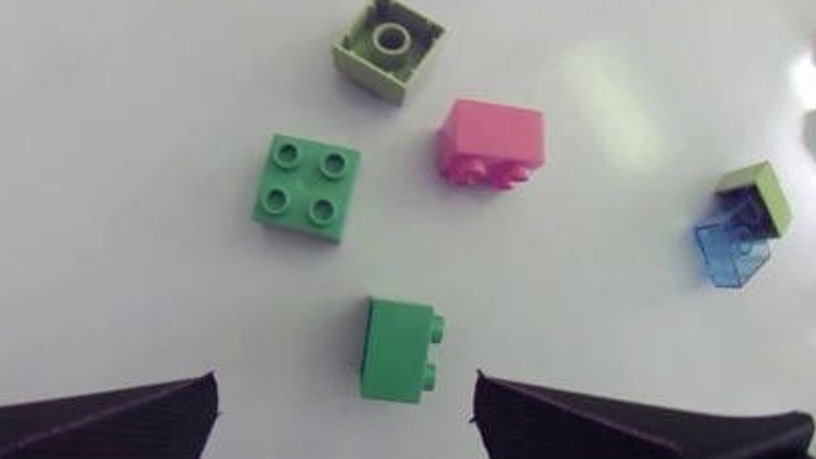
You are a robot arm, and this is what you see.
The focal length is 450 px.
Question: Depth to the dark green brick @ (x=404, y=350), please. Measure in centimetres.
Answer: 13.8 centimetres.

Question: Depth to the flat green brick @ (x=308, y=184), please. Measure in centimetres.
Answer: 14.9 centimetres.

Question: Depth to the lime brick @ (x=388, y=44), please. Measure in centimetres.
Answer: 15.6 centimetres.

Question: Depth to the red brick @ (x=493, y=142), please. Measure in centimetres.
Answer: 13.7 centimetres.

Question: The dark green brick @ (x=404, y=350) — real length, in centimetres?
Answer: 3.2 centimetres.

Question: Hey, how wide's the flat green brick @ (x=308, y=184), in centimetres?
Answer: 3.1 centimetres.

